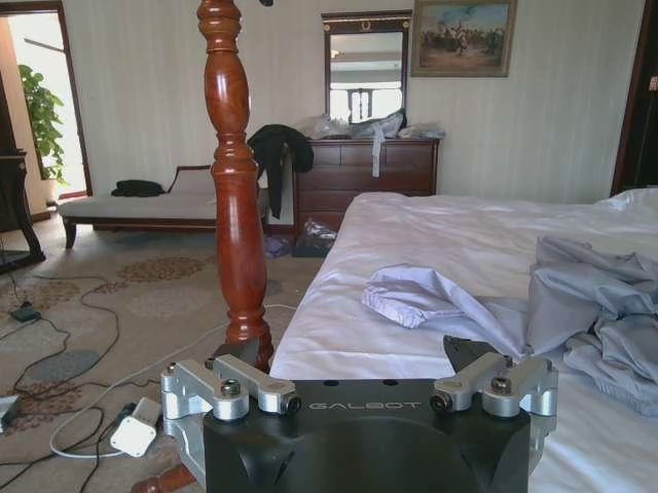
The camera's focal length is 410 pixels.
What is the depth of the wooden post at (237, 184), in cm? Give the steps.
Actual span ≈ 7.4 cm
Opposite edges: (216, 187), (255, 183)
Apparent span = sqrt((255 - 216)^2 + (187 - 183)^2) = 39 px
Depth = focal length * actual span / apparent span = 410 * 7.4 / 39 = 77.8 cm
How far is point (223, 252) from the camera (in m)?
0.786
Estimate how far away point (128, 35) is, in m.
3.674
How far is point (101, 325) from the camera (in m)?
2.009
